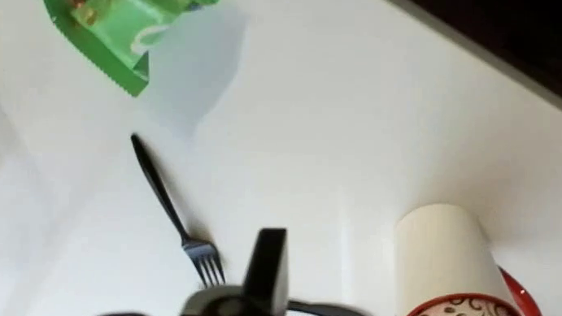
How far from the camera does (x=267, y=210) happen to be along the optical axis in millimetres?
474

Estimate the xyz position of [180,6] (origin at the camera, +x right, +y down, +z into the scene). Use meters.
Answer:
(-0.057, -0.088, 0.358)

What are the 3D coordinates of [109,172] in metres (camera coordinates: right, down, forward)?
(-0.129, 0.012, 0.464)

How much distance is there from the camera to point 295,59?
0.404m

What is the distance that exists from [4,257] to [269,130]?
26.2 centimetres

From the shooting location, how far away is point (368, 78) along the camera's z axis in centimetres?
40.7

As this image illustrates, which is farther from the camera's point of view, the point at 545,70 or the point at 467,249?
the point at 545,70

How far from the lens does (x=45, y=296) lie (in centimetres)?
54.4

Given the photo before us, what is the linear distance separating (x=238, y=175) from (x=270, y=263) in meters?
0.322

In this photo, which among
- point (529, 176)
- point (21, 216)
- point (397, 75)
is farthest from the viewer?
point (21, 216)

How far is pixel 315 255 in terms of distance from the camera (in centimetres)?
49.6

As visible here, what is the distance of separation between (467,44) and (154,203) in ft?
0.867

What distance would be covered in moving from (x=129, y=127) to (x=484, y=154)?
25.9 centimetres

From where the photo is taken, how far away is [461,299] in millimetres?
369

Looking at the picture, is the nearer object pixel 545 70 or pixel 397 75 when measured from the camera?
pixel 397 75

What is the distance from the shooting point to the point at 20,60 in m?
0.419

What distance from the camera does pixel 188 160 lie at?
1.488ft

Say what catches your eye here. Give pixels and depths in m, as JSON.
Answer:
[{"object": "black knife", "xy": [331, 313], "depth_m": 0.530}]
